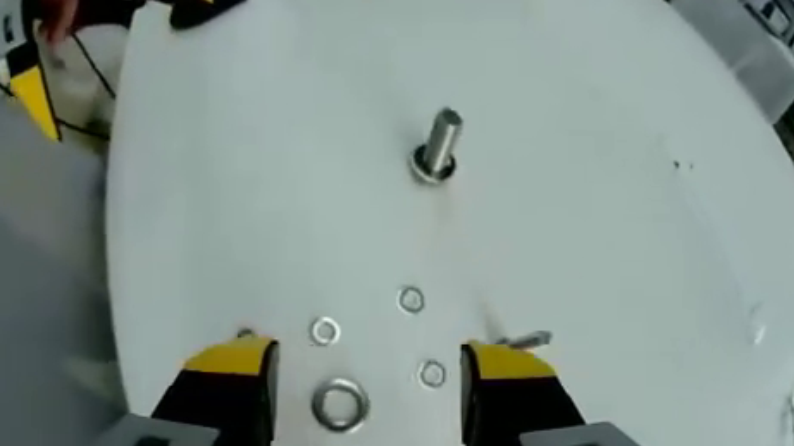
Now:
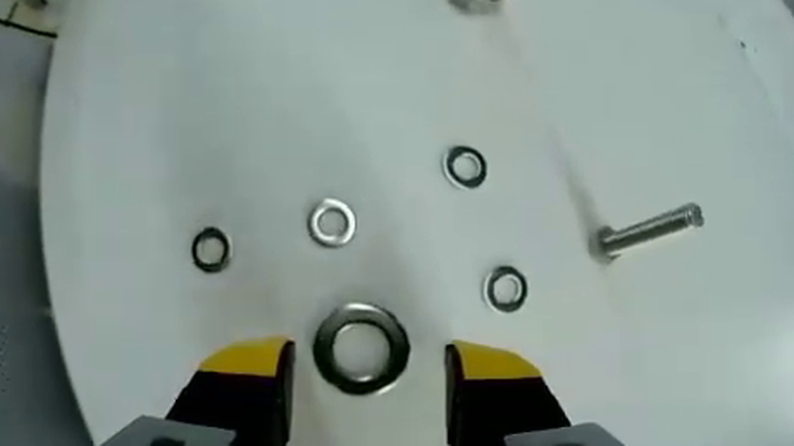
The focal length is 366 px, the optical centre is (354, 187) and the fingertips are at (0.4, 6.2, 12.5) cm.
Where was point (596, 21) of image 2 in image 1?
[528, 179]
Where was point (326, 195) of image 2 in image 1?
[321, 314]
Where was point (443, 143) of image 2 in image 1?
[397, 284]
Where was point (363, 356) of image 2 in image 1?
[341, 410]
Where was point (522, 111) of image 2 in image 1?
[454, 260]
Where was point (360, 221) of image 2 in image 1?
[342, 330]
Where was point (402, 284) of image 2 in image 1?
[367, 369]
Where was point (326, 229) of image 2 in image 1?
[321, 335]
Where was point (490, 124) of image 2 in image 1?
[431, 269]
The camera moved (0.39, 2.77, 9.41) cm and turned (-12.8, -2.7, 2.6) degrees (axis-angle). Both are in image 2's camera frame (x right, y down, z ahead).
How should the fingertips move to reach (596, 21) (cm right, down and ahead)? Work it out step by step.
In image 1: (528, 179)
Lens distortion: too large to triangulate
Estimated depth ≈ 17.9 cm
Right of the camera ≈ 15.5 cm
Down from the camera ≈ -10.7 cm
From the fingertips = (right, down, depth) − fingertips = (15.5, -10.7, 17.9) − (0.4, 6.2, 12.5) = (15.1, -16.9, 5.4) cm
If I closed now, would that point be between the fingertips? no
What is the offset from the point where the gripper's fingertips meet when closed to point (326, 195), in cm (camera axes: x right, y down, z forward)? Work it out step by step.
In image 1: (321, 314)
Lens distortion: too large to triangulate
Estimated depth ≈ 14.7 cm
Right of the camera = (x − centre x) × depth ÷ focal length = (326 − 354) × 14.7 ÷ 366 = -1.1 cm
Down from the camera = (y − centre y) × depth ÷ focal length = (195 − 187) × 14.7 ÷ 366 = 0.3 cm
From the fingertips = (right, down, depth) − fingertips = (-1.1, 0.3, 14.7) − (0.4, 6.2, 12.5) = (-1.5, -5.9, 2.2) cm
If I closed now, would that point be between the fingertips? no
